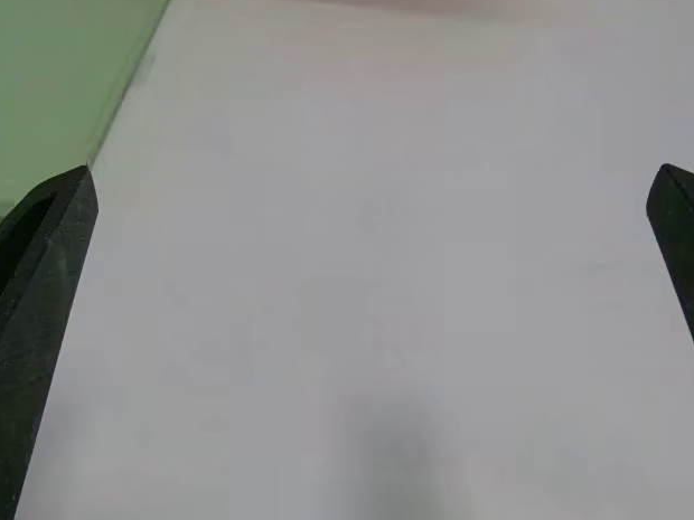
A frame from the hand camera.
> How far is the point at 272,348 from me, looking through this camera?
Roughly 233 millimeters
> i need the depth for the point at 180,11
Roughly 382 millimeters
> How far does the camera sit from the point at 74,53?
Roughly 336 millimeters
